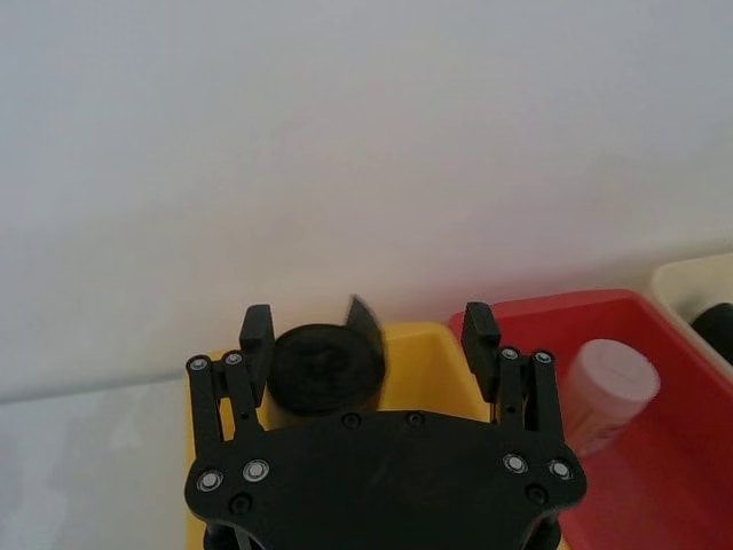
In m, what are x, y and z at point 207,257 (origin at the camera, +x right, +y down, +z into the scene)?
(-0.105, -0.013, 0.299)

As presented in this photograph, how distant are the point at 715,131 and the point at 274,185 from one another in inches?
13.02

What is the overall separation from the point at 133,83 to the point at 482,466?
230mm

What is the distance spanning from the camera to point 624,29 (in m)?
0.27

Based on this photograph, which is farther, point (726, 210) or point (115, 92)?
point (726, 210)

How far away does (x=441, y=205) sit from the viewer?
314mm

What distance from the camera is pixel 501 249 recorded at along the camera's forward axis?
0.36m

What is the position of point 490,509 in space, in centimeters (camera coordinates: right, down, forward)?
(2.7, 5.1, 9.7)

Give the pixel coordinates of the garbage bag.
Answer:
[326,369]

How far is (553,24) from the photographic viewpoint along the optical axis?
25.2 centimetres

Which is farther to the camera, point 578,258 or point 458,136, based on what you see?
point 578,258

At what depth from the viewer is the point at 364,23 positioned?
22.6cm

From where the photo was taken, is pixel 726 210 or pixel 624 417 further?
pixel 726 210

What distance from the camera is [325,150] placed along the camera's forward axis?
0.27 m

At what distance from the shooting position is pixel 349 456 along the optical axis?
0.355 feet

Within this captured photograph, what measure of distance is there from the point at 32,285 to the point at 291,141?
19.0cm

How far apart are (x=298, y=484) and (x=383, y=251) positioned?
0.23 metres

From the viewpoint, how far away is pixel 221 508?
97mm
